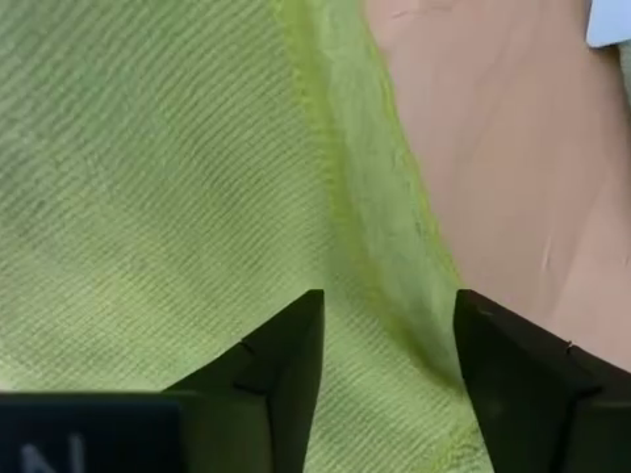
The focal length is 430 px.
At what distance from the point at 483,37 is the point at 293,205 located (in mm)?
108

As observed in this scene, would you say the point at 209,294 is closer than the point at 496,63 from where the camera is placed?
Yes

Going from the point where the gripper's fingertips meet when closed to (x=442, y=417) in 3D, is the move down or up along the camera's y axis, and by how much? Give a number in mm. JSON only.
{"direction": "down", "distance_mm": 32}

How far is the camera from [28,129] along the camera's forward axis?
0.117m

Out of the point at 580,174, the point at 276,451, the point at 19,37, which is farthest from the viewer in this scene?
the point at 580,174

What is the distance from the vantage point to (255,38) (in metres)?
0.121

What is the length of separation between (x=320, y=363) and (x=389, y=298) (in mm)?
38

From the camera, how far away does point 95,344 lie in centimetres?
12.6

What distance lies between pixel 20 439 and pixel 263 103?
4.14 inches

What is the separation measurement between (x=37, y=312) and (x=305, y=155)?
88 mm

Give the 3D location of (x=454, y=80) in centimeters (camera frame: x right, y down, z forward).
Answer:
(5.4, -6.0, 16.1)

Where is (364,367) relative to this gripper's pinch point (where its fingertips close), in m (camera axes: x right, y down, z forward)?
(-0.005, 0.018, 0.015)

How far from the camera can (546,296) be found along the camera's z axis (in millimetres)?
135

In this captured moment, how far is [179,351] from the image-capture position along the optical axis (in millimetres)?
128

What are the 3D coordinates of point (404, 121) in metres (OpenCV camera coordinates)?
(0.033, -0.043, 0.157)

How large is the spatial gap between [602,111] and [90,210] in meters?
0.182

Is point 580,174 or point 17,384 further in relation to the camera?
point 580,174

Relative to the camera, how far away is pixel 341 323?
12.8 centimetres

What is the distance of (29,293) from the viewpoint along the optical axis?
125mm

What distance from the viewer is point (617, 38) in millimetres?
156

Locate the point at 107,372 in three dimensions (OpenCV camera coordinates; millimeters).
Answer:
(-60, 40, 128)

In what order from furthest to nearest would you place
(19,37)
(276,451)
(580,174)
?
(580,174), (19,37), (276,451)

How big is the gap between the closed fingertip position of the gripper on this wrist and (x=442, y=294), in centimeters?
2.9

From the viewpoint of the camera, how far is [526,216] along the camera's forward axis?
0.144 metres

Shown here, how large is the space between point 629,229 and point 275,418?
143 millimetres

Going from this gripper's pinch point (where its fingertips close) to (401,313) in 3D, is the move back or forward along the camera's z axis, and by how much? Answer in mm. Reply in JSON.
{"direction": "forward", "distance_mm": 19}
